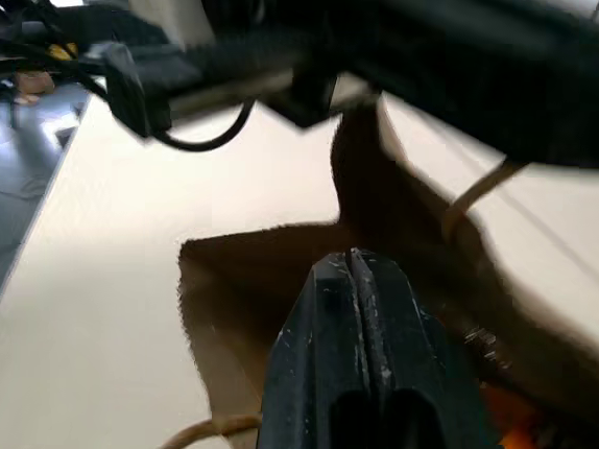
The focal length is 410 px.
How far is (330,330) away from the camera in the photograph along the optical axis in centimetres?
6.5

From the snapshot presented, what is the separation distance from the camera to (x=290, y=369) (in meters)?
0.063

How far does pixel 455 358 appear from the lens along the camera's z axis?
0.206 ft

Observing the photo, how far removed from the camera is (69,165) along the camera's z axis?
1.371ft

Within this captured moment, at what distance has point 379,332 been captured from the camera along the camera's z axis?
0.211ft

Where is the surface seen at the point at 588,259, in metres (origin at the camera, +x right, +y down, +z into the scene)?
(0.206, 0.025, 0.287)

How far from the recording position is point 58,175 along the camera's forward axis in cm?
40.3

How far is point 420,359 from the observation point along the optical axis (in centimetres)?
6.0

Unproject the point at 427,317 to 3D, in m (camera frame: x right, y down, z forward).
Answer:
(0.022, 0.016, 0.069)

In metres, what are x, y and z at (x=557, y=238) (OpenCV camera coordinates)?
(0.194, 0.011, 0.304)

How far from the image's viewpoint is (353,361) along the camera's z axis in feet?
0.198

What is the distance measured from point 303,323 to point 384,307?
1.4 cm

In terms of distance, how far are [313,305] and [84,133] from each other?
18.92 inches

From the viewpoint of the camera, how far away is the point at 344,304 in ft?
0.231

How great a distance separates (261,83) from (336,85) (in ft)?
0.071
